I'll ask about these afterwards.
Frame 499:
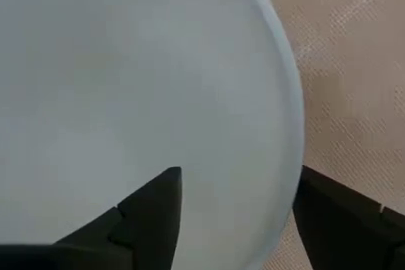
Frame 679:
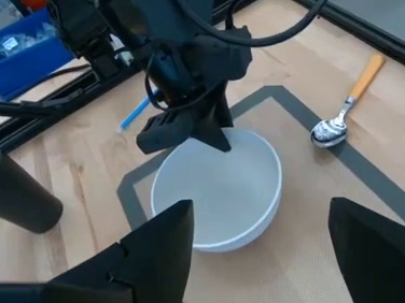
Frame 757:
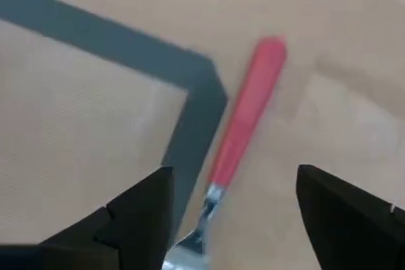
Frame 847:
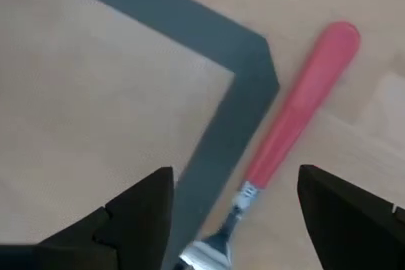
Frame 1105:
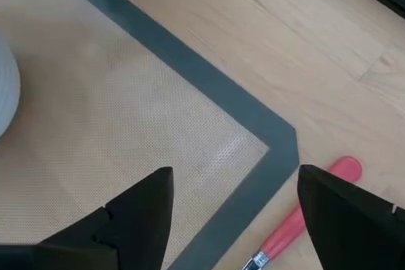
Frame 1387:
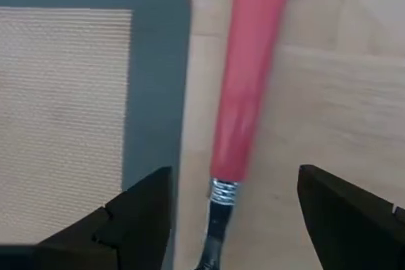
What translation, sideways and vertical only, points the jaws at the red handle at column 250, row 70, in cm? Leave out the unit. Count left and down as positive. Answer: -0.7, -3.1
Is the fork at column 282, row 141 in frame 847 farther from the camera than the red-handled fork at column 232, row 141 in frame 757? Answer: no
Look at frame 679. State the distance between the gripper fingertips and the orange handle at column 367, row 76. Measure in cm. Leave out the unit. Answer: 44.4
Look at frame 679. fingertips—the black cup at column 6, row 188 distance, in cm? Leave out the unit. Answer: 43.2
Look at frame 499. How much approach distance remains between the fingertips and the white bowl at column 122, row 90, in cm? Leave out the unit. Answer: 5.8
